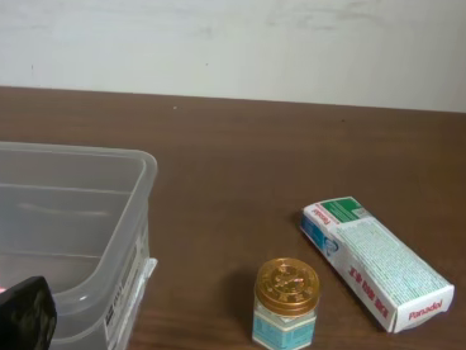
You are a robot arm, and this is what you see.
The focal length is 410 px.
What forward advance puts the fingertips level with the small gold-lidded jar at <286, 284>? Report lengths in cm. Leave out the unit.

12.2

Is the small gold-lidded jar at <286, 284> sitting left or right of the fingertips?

right

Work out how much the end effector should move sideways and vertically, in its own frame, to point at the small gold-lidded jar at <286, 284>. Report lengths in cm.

right: 2.1, down: 10.8

